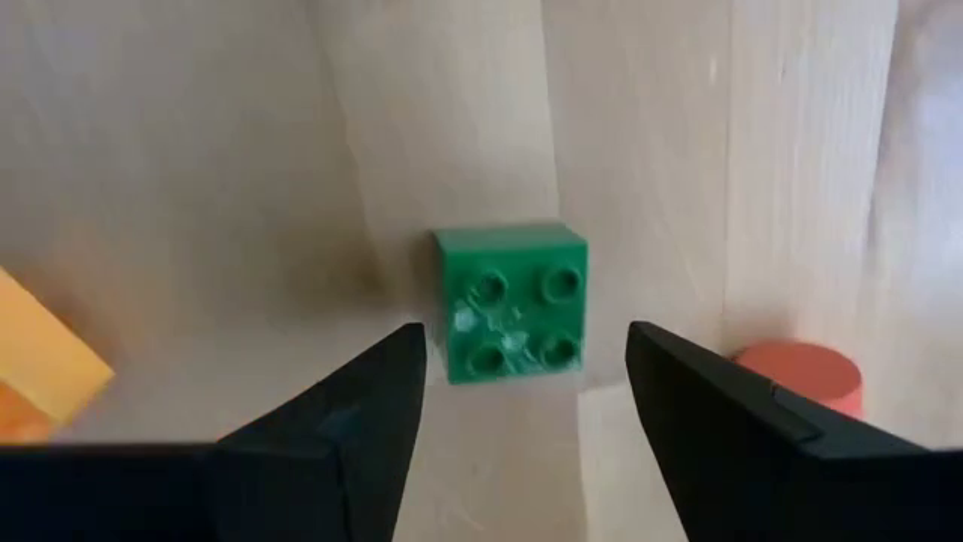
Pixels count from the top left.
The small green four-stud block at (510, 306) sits 0.012 metres from the gripper's fingertips.
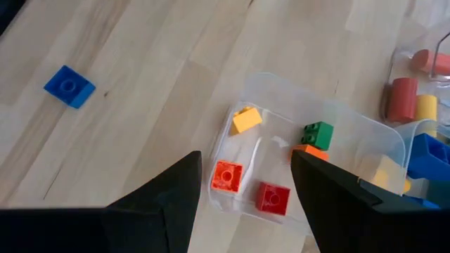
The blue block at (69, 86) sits 0.224 metres from the gripper's fingertips.
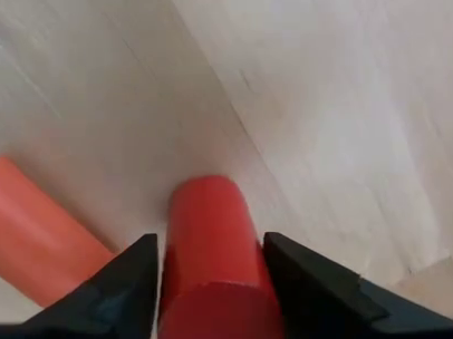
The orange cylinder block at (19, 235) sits 0.058 metres from the gripper's fingertips.
